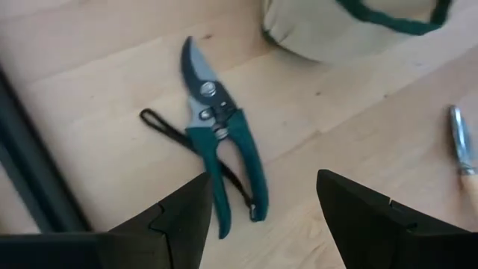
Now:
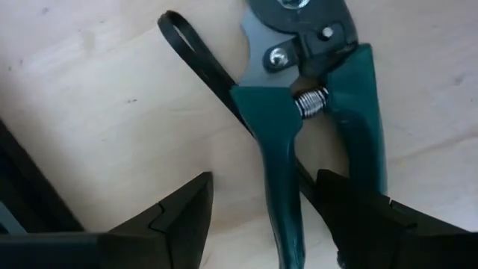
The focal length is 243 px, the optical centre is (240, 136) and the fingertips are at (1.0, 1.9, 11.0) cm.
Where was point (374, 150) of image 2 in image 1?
[254, 154]
